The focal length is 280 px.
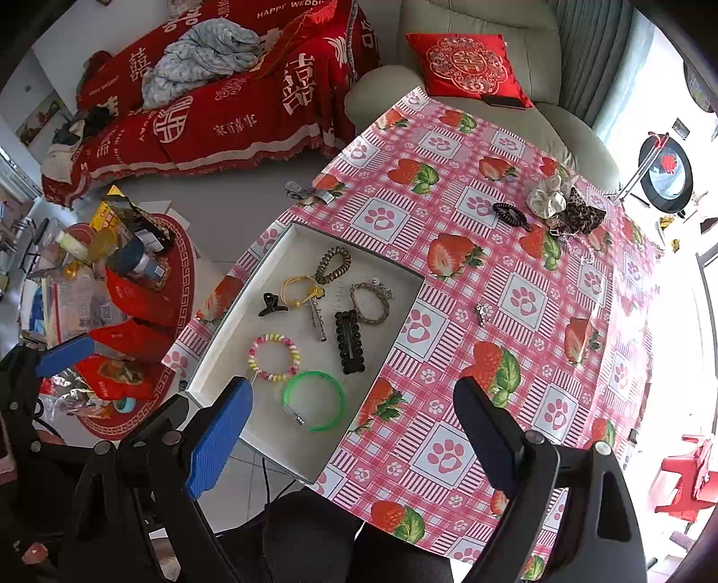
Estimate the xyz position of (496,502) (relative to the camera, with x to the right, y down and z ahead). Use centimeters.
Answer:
(19.4, 26.4, 26.2)

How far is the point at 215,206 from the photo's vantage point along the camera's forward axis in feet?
3.759

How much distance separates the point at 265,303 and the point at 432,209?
0.296 meters

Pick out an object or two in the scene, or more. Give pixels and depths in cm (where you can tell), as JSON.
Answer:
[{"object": "pastel bead bracelet", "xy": [273, 357]}, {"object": "leopard scrunchie", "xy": [581, 216], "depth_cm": 36.1}, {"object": "white tray", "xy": [215, 354], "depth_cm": 35.1}, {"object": "green bracelet", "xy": [313, 400]}, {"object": "metal clip", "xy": [310, 192], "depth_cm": 44.9}, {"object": "cream scrunchie", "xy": [548, 199], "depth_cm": 37.0}]

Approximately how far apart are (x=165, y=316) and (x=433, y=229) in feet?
2.062

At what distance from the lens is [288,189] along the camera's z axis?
475 millimetres

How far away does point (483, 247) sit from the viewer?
386mm

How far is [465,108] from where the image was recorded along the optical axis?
67.7 cm

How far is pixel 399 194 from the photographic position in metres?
0.431

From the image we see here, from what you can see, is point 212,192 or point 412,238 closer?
point 412,238

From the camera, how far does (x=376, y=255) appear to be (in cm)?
36.1

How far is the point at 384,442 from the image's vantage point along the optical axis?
12.27 inches

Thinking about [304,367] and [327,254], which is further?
[327,254]

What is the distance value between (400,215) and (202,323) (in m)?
0.346

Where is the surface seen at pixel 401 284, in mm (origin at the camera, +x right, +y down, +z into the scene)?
(68, -30, 372)

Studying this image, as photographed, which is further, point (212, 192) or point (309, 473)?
point (212, 192)

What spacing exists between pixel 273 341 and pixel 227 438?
274 mm

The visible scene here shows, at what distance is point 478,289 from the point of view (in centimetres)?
36.6
